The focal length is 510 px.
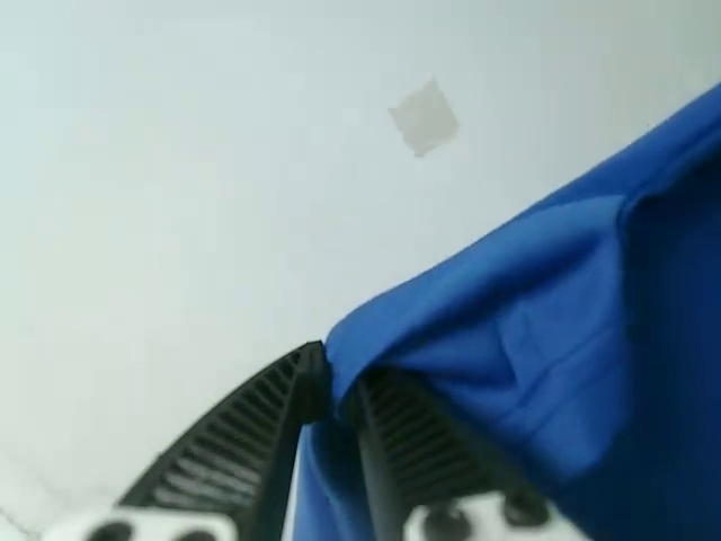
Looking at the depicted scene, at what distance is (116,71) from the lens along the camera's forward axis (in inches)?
15.70

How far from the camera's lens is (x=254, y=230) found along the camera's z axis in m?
0.436

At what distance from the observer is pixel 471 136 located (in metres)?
0.433

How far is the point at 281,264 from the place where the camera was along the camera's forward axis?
0.445m
